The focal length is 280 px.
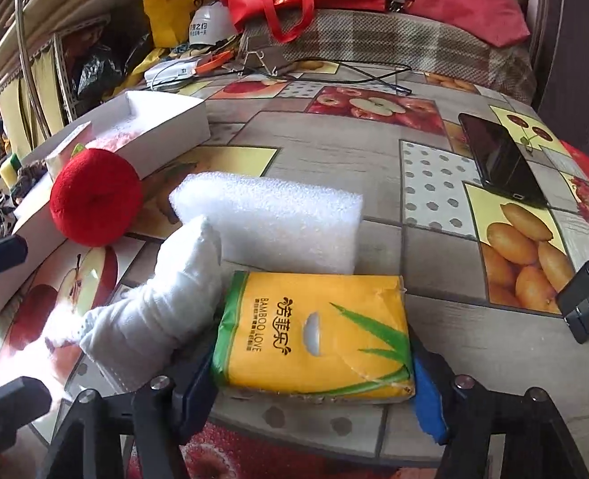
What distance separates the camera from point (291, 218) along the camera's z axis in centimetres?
10.5

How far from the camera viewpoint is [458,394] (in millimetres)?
63

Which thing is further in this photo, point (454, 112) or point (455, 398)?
point (454, 112)

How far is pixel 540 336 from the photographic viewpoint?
0.340 ft

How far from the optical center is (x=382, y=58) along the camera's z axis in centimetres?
51.5

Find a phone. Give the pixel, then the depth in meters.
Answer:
[499,161], 0.212 meters

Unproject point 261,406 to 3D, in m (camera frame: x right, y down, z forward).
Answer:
(-0.015, 0.069, 0.100)

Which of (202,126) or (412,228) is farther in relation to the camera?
(202,126)

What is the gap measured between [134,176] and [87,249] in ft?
0.226

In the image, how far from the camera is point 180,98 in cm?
25.5

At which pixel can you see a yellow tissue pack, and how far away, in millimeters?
[315, 331], 92 millimeters

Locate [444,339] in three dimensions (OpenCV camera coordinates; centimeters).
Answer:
(7.2, 4.8, 11.3)

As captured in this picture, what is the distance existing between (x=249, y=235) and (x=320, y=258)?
0.031 metres

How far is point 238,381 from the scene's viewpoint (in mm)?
83

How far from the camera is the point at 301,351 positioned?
3.47 inches

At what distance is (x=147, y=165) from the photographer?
214 mm

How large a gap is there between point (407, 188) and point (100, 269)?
225 millimetres

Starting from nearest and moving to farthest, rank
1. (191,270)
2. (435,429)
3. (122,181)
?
(435,429) → (191,270) → (122,181)

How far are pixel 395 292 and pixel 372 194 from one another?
100mm
